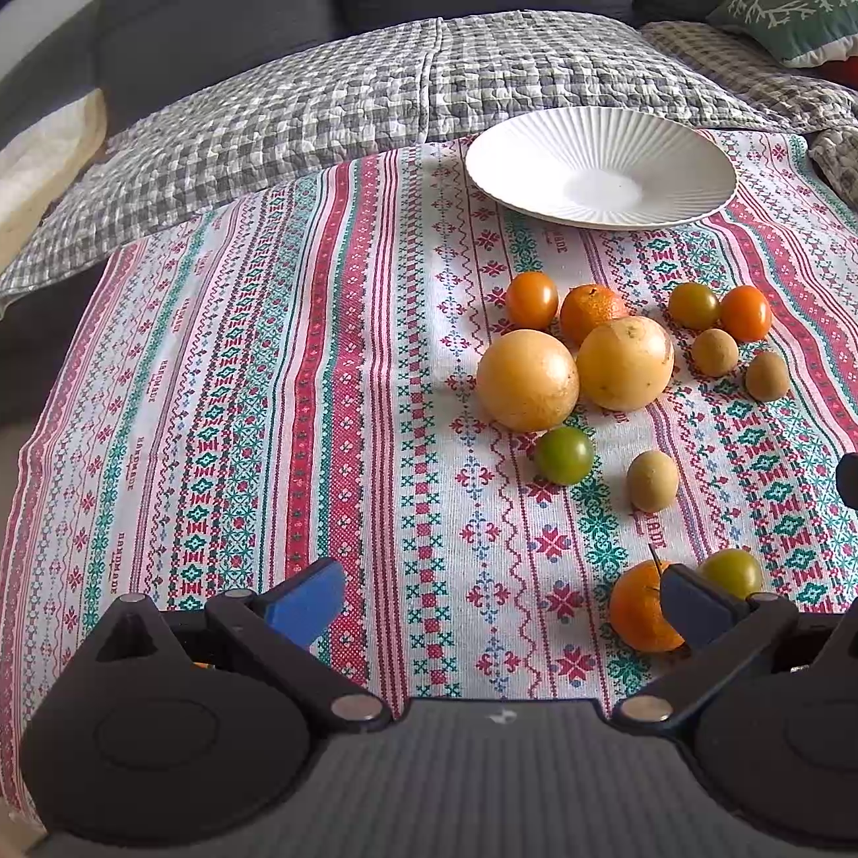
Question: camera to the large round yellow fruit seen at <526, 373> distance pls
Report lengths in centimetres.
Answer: 22.8 cm

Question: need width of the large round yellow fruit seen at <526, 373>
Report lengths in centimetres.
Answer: 4.9 cm

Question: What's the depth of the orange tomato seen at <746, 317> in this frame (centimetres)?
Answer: 26.0 cm

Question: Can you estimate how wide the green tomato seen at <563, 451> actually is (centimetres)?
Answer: 2.8 cm

